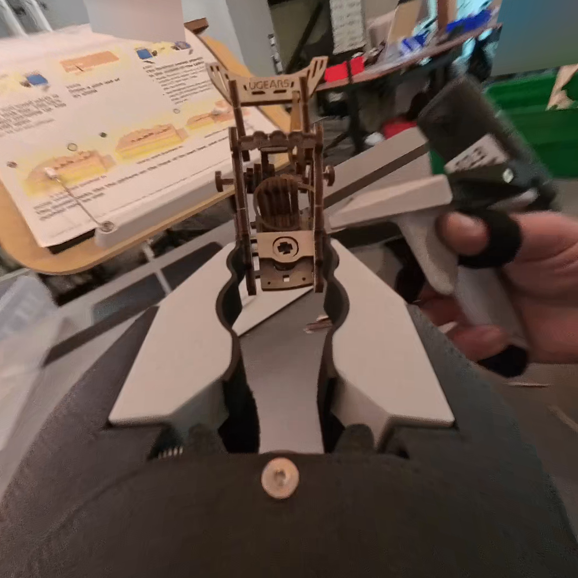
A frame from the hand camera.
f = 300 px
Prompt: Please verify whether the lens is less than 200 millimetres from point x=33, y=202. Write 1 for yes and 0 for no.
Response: 0

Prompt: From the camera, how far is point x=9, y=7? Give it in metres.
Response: 2.687

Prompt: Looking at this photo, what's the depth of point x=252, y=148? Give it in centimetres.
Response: 13.4

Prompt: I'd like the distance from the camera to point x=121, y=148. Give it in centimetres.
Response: 30.4

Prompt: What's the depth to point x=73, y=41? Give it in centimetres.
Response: 33.8

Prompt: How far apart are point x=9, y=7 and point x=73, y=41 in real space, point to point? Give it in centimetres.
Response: 422.8

